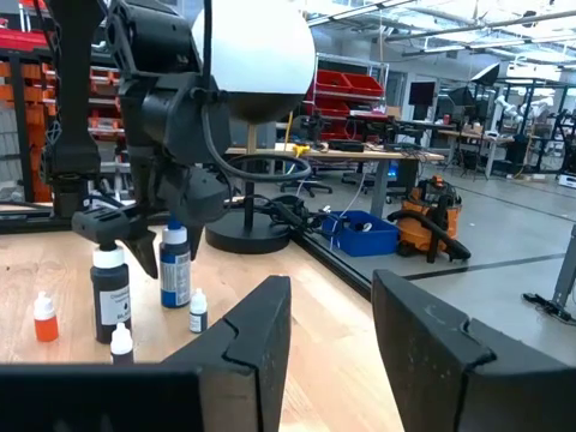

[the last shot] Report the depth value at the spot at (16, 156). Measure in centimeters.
258.5 centimeters
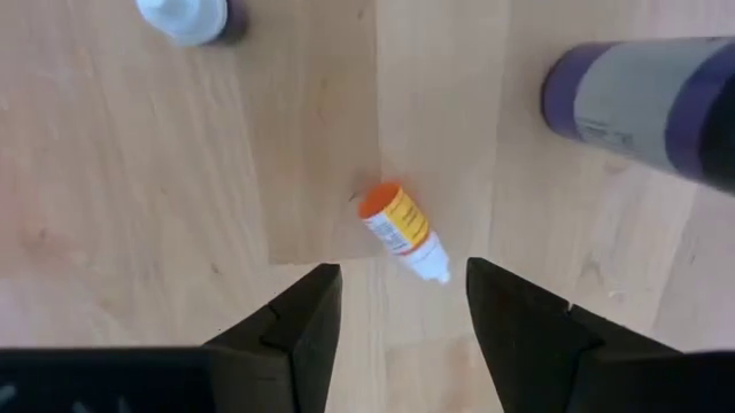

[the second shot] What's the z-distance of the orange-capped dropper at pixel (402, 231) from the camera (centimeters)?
13.4 centimeters
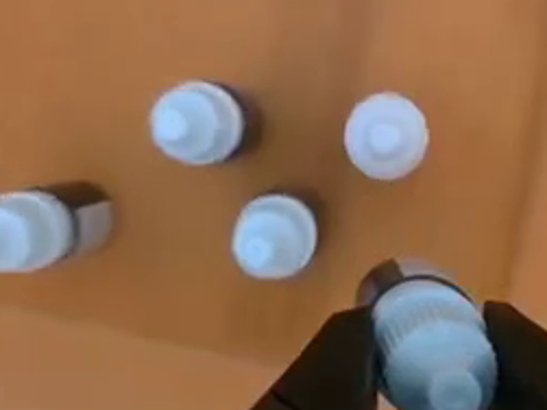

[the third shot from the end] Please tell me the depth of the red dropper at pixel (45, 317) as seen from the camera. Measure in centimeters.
38.5 centimeters
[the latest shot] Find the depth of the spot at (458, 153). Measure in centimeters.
17.0 centimeters
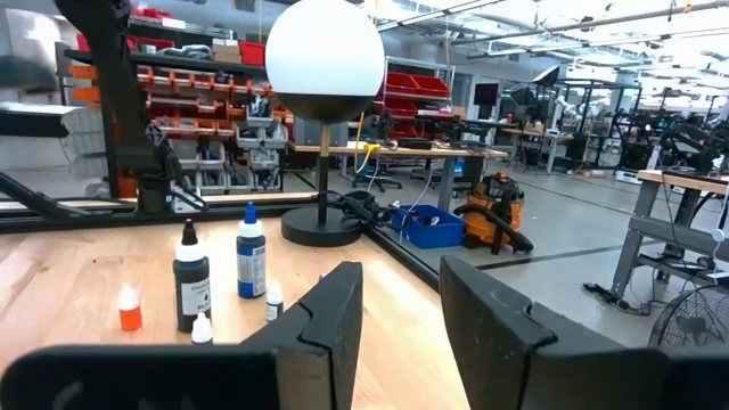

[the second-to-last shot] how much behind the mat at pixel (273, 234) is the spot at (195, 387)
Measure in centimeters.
3.6 centimeters
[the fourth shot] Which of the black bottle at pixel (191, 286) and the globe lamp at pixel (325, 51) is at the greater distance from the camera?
the globe lamp
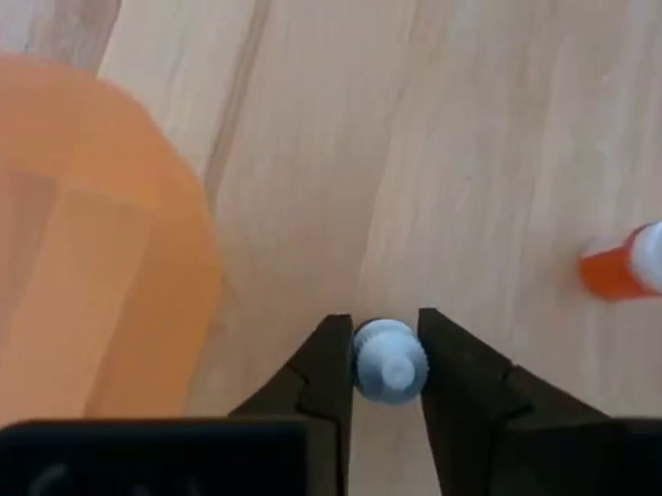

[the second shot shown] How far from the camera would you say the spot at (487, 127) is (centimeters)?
13.9 centimeters
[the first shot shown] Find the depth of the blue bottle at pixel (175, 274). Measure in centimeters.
46.0 centimeters
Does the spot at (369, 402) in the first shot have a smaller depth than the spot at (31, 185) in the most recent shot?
no
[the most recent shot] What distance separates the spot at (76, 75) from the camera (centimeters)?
13.5 centimeters
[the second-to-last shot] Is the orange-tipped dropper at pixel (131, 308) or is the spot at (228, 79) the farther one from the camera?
the spot at (228, 79)
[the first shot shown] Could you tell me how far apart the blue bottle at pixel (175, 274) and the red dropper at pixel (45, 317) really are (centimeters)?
13.5 centimeters
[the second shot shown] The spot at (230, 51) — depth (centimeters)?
12.1 centimeters
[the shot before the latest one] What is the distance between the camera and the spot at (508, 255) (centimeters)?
283.3 centimeters
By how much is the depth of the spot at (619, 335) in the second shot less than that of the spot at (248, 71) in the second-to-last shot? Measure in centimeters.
225.0 centimeters
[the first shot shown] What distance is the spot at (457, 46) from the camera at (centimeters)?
519.9 centimeters
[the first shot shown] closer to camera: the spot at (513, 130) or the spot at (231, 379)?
the spot at (231, 379)
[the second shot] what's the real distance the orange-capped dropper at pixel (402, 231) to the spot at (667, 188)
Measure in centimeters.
11.7 centimeters
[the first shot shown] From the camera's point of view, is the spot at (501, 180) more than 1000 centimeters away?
no
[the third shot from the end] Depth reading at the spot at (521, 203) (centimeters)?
16.8 centimeters
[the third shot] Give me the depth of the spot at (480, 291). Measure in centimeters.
17.1 centimeters
